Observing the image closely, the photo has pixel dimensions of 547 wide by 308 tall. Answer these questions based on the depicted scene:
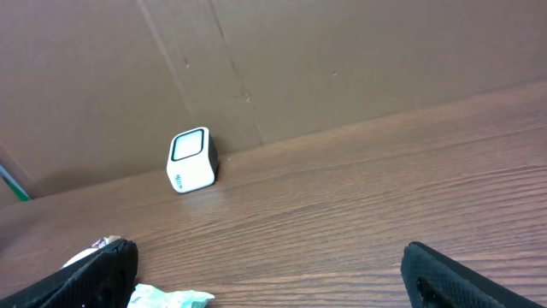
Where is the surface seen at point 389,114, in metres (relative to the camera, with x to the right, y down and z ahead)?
(0.248, -0.081, 0.581)

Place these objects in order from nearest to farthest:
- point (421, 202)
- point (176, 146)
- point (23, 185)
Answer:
point (421, 202), point (176, 146), point (23, 185)

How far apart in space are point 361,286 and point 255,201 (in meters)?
0.229

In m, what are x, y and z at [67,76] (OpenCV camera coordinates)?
(-0.485, -0.182, 0.656)

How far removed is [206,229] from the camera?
434 millimetres

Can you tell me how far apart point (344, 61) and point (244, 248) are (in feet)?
1.307

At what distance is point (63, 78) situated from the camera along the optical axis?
66.1 cm

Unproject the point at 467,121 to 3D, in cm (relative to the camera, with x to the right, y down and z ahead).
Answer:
(33.5, -5.3, 46.9)

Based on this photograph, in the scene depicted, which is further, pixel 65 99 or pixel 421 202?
pixel 65 99

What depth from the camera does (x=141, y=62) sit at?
609 mm

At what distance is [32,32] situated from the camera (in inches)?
24.24

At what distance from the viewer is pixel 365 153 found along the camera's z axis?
0.484 metres

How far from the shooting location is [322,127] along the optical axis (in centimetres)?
61.9

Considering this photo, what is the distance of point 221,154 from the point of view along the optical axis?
27.23 inches

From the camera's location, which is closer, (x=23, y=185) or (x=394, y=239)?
(x=394, y=239)

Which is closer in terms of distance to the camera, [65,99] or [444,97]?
[444,97]

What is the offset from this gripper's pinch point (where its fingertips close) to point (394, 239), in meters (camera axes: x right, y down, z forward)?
(0.137, 0.062, 0.211)

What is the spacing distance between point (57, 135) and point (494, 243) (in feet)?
3.100

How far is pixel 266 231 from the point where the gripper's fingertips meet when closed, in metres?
0.300

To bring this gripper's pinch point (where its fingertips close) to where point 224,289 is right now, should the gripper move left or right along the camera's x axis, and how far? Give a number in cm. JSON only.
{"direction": "left", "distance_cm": 5.4}

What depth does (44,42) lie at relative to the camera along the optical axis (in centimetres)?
62.2

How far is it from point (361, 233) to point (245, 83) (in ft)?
1.306

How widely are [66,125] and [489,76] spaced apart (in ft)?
3.214

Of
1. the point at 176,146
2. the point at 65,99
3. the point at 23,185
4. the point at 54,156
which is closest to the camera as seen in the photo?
the point at 176,146

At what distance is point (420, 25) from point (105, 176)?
86.0 centimetres

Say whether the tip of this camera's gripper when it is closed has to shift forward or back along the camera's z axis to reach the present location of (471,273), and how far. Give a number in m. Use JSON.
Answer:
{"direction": "back", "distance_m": 0.026}

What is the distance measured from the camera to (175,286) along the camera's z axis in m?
0.348
